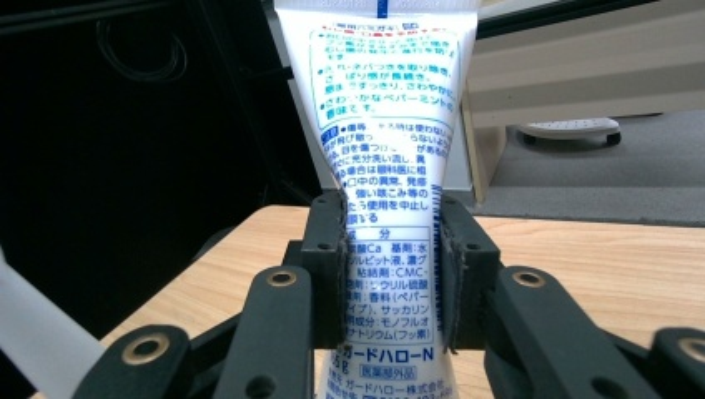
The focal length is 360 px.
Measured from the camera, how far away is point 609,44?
975 mm

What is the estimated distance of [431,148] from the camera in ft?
0.303

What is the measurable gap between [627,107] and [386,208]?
126.4 cm

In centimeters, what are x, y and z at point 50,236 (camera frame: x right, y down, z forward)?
(-78.3, 9.8, 93.2)

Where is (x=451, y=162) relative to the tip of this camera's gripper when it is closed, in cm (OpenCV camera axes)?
(36.4, -14.5, 124.3)

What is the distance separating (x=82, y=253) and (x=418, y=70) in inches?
47.03

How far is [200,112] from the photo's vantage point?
1.293 meters

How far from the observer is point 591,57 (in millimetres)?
1010

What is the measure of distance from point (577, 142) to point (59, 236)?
6.193 ft

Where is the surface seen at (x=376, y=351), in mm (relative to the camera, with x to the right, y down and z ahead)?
(6, 35, 82)

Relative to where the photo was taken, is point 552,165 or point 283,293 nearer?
point 283,293

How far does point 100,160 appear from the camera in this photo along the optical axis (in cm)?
102.8

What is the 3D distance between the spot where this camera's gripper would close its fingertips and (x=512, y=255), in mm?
245

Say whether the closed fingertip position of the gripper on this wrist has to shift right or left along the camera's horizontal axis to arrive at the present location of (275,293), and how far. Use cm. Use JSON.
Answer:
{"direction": "left", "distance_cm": 2.3}

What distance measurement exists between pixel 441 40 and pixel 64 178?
1168mm

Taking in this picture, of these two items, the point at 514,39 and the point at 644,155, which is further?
the point at 644,155

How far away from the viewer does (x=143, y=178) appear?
113.3 cm

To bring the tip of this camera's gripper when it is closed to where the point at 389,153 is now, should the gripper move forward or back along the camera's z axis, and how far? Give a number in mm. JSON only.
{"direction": "back", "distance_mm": 22}

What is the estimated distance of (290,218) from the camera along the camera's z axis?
19.38 inches

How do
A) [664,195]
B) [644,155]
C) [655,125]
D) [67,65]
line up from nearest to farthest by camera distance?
[67,65] < [664,195] < [644,155] < [655,125]

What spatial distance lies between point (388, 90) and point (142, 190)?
1235mm

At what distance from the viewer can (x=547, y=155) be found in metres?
1.529

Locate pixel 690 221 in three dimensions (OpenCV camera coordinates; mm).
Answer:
(953, 64, 1009)

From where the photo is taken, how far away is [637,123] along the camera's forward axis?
1.551 meters

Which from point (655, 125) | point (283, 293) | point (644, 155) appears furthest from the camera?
point (655, 125)

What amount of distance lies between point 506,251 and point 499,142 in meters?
1.413

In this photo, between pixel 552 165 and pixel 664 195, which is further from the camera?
pixel 552 165
